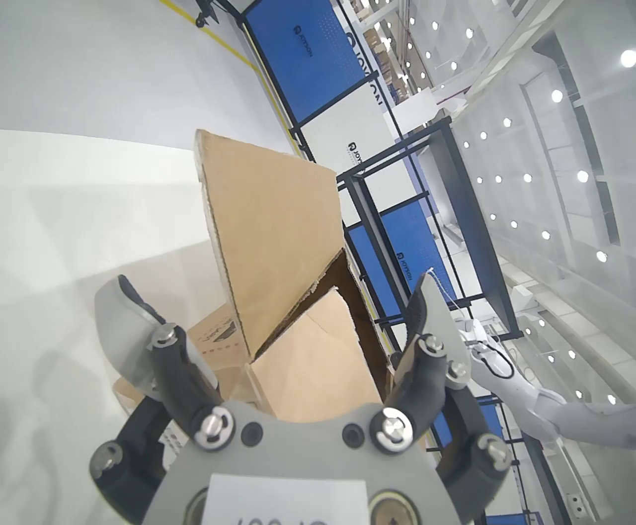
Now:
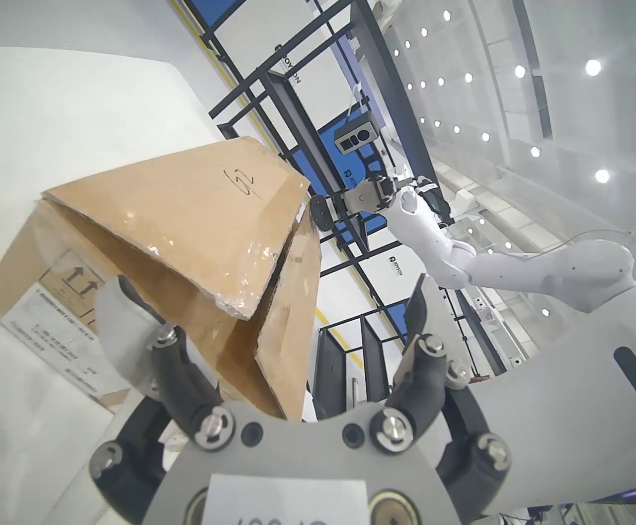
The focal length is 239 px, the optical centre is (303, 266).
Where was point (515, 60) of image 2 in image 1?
[577, 165]
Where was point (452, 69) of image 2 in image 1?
[511, 169]
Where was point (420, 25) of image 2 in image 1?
[479, 129]
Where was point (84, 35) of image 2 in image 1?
[201, 118]
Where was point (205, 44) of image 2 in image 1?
[292, 136]
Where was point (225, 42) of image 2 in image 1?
[308, 135]
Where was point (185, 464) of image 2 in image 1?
on the gripper
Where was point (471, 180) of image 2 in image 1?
[529, 277]
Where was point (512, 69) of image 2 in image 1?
[574, 173]
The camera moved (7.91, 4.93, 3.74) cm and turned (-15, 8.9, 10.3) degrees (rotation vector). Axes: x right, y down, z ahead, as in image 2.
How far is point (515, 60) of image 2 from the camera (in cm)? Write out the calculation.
In image 1: (577, 165)
Lens distortion: too large to triangulate
Estimated depth ≈ 336.7 cm
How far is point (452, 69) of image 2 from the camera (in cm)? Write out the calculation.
In image 1: (511, 169)
Lens distortion: too large to triangulate
Estimated depth ≈ 433.0 cm
